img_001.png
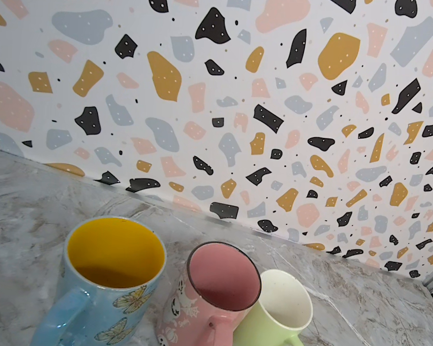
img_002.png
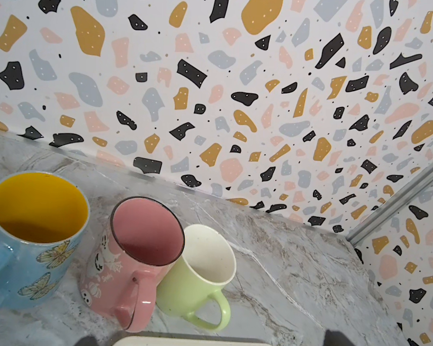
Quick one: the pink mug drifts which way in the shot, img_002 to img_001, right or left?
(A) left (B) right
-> (B)
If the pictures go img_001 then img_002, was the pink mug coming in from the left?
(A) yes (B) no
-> (B)
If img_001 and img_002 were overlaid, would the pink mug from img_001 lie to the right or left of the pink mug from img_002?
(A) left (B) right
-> (B)
